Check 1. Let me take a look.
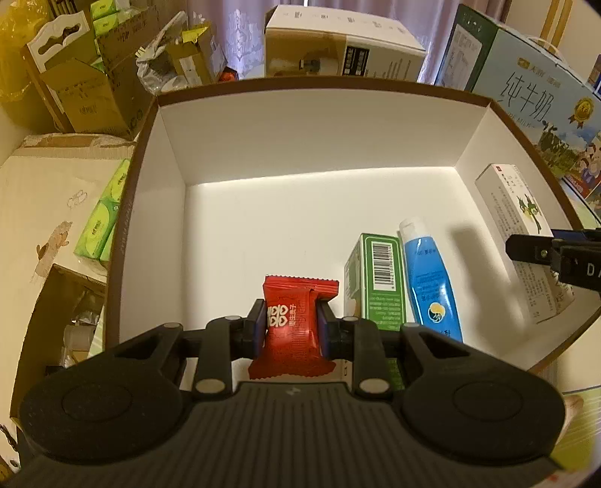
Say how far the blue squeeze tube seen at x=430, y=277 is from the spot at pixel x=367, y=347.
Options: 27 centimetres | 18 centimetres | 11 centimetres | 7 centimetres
18 centimetres
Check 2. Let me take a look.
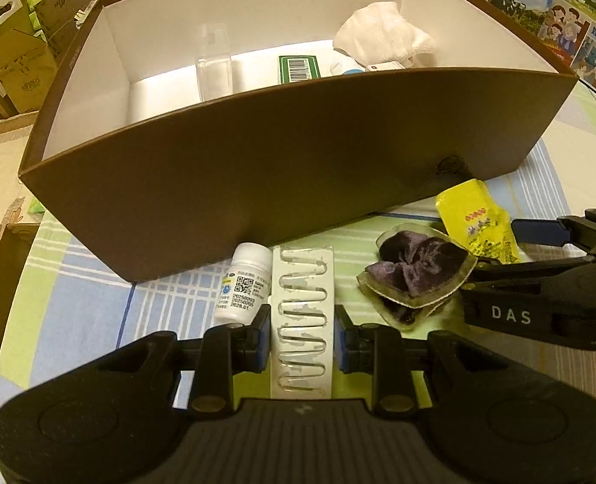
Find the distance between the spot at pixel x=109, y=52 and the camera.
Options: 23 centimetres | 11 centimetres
23 centimetres
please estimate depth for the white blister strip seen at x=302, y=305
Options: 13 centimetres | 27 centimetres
13 centimetres
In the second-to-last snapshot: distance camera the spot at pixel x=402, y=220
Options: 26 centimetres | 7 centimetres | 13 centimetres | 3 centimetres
26 centimetres
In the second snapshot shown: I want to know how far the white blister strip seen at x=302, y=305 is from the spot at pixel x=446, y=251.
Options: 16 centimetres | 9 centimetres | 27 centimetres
9 centimetres
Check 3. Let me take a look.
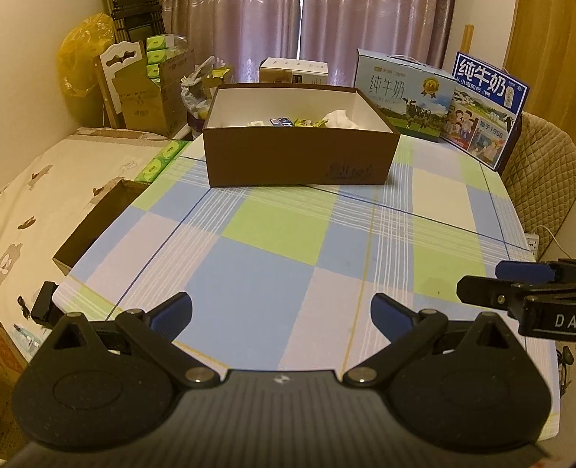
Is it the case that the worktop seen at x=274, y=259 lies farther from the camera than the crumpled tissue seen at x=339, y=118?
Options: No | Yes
No
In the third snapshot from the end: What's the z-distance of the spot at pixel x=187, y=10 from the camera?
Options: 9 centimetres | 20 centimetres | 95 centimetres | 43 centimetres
95 centimetres
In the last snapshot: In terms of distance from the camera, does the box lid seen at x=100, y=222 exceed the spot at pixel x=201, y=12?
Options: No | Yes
No
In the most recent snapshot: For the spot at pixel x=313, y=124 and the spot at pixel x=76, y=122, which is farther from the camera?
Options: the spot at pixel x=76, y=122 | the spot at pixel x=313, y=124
the spot at pixel x=76, y=122
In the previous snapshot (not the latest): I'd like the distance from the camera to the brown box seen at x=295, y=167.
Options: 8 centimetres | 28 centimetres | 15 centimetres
15 centimetres
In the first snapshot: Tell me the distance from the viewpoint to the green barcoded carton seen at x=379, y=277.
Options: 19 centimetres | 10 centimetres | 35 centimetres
19 centimetres
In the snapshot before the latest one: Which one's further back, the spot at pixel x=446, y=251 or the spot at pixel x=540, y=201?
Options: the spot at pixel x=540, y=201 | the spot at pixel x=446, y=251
the spot at pixel x=540, y=201
